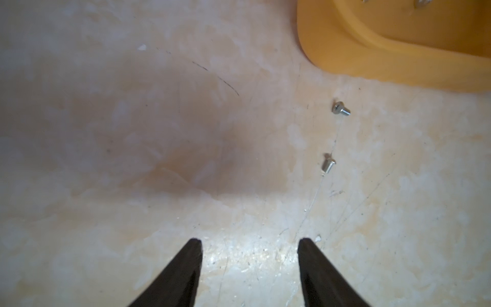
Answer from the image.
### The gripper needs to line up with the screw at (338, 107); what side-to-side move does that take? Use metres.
0.087 metres to the right

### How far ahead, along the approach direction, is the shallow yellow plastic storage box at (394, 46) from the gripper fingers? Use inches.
Around 2.1 inches

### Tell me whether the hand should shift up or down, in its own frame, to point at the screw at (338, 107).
Up

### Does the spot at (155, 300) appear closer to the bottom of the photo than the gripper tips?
Yes

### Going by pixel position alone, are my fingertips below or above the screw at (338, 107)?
Below

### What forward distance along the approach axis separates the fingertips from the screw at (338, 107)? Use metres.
Around 0.104 metres

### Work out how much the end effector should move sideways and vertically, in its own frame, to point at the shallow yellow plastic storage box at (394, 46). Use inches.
3.4 inches to the right; 3.7 inches up

